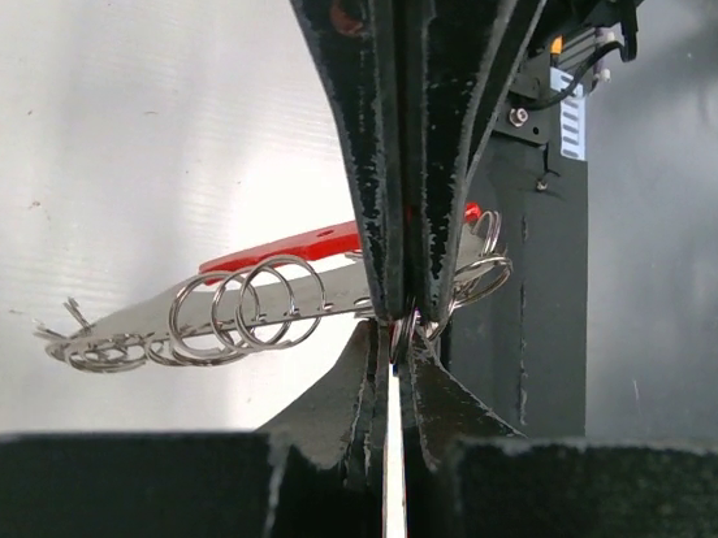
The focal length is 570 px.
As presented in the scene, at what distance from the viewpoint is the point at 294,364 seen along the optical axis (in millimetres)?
328

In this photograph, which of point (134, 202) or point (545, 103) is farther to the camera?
point (545, 103)

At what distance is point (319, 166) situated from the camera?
1.137ft

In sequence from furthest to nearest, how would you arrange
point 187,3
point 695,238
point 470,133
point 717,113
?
point 717,113
point 695,238
point 187,3
point 470,133

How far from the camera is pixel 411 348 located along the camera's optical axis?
0.116 metres

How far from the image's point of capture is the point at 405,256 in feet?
0.317

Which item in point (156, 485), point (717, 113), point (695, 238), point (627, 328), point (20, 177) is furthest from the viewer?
point (717, 113)

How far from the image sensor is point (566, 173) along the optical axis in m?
0.439

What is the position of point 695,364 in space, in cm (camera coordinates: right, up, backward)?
(30.7, -8.7, -49.1)

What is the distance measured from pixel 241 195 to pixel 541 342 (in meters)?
0.240

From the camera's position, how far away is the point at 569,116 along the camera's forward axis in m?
0.446

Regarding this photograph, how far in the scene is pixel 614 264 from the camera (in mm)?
455

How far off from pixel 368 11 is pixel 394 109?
0.014 metres

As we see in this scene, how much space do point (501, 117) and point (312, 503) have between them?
0.401m

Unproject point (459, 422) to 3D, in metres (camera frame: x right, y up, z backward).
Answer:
(0.014, -0.022, -0.080)

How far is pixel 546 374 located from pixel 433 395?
1.140 feet

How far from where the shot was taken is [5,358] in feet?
0.885

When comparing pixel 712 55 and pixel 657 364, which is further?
pixel 712 55

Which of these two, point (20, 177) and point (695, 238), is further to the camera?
point (695, 238)

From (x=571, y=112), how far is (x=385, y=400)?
1.383ft

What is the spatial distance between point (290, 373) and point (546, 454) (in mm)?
302

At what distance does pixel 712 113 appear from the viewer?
21.26 inches

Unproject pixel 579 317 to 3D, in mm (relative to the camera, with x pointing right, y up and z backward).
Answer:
(173, -38, -430)
